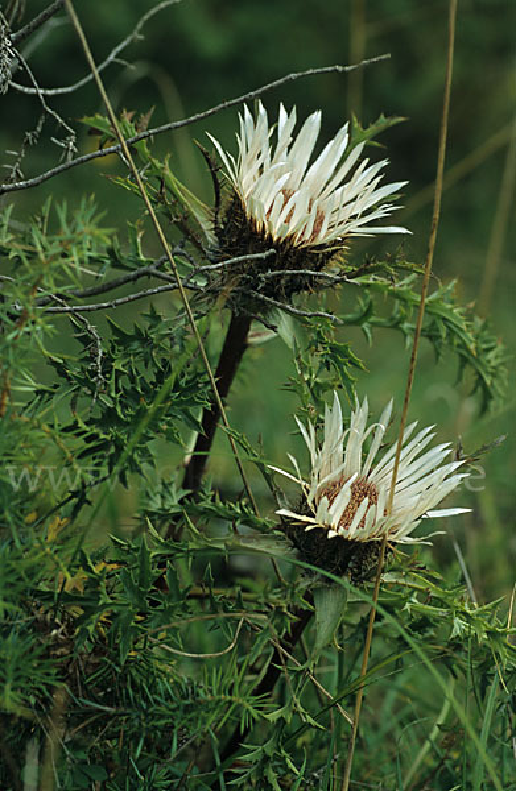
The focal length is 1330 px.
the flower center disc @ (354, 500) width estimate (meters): 0.021
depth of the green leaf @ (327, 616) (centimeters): 47.1
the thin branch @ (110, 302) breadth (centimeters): 0.3
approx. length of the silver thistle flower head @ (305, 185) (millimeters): 84
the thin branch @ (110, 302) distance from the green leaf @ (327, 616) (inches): 5.5
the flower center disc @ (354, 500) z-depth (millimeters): 499
